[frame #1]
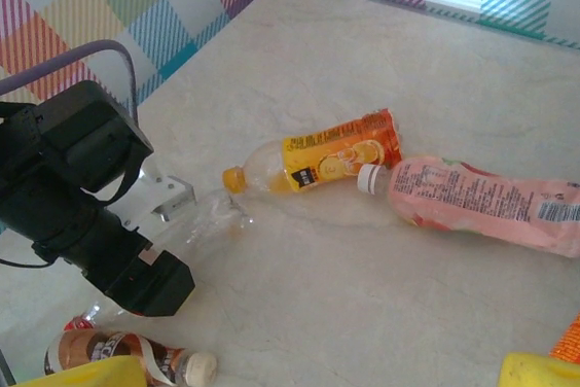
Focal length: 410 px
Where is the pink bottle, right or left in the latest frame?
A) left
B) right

B

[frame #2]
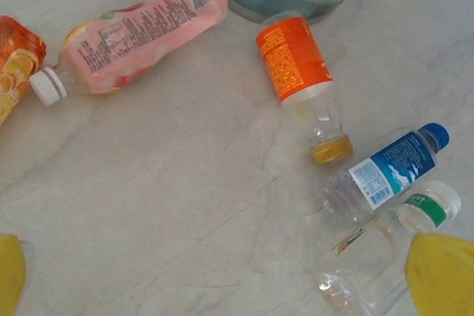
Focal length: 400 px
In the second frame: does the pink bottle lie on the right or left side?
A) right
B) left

B

